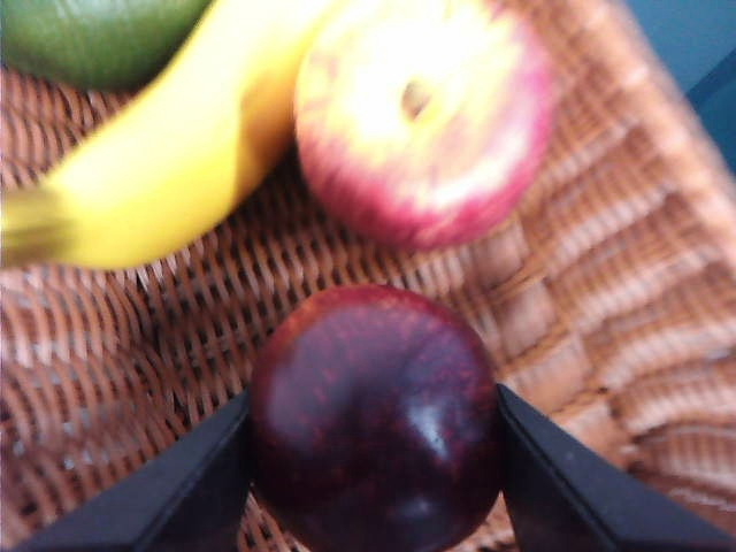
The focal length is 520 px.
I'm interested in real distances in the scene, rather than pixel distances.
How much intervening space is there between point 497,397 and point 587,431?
0.273 feet

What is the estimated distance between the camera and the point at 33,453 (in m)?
0.122

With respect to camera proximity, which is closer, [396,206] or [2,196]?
[2,196]

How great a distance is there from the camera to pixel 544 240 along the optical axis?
0.177 meters

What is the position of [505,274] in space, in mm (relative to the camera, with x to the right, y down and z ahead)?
(45, -1, 182)

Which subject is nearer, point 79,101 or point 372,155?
point 372,155

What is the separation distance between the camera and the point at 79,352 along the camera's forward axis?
146 mm

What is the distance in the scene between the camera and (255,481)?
3.96 inches

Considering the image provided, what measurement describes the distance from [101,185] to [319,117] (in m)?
0.054

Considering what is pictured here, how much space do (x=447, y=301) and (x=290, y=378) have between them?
93 millimetres

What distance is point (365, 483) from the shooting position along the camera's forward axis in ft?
0.294

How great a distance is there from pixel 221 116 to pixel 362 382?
9.2cm

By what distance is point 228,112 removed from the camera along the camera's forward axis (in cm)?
14.6

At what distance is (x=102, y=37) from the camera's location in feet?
0.508

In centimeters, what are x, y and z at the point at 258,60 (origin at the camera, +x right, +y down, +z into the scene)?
(-3.4, -6.2, 15.0)

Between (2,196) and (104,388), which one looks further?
(104,388)

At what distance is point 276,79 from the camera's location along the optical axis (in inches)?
5.90
